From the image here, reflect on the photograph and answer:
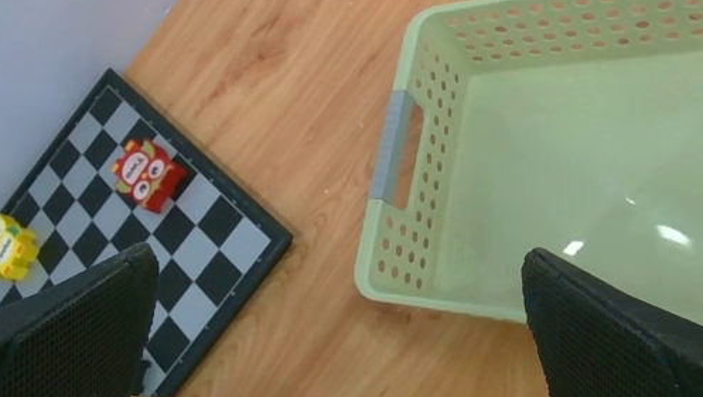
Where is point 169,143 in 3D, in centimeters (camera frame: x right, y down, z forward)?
(-17.5, -5.3, 57.9)

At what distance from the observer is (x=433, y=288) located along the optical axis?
0.45 metres

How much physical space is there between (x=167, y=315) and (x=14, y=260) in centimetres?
19.5

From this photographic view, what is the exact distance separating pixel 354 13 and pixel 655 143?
0.926 feet

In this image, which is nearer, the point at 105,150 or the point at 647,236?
the point at 647,236

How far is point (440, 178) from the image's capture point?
0.46 meters

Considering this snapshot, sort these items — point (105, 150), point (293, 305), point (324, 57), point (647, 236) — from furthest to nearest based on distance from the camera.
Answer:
point (105, 150) → point (324, 57) → point (293, 305) → point (647, 236)

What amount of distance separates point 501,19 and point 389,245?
174mm

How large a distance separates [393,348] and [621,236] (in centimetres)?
17.6

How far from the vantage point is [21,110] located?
0.61 m

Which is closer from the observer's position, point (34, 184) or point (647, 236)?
point (647, 236)

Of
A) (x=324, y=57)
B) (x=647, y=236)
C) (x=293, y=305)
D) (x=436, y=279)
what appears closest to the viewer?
(x=647, y=236)

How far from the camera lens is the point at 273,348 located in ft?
1.62

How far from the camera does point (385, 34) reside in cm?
53.5

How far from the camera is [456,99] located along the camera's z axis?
471mm

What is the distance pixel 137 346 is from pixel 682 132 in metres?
0.39

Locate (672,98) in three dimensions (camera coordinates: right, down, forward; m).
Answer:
(0.217, -0.068, 0.413)

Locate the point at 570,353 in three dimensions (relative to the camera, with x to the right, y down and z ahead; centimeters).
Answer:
(4.3, 3.0, 12.0)

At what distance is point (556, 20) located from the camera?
0.41 meters

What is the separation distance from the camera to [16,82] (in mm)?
592

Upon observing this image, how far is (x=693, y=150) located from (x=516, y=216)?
121 mm

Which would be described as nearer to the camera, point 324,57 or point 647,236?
point 647,236

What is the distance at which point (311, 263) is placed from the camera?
19.72 inches
